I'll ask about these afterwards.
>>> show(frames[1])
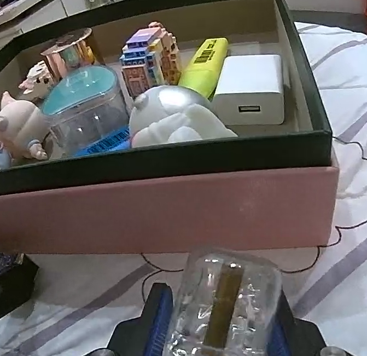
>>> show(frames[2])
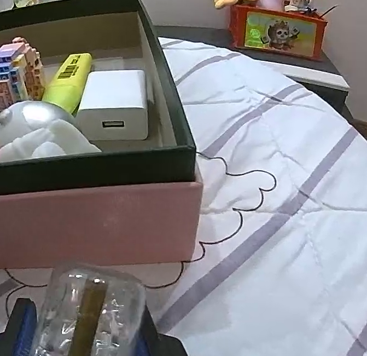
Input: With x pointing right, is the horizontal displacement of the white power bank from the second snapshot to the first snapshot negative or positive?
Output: Positive
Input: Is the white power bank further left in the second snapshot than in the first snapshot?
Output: Yes
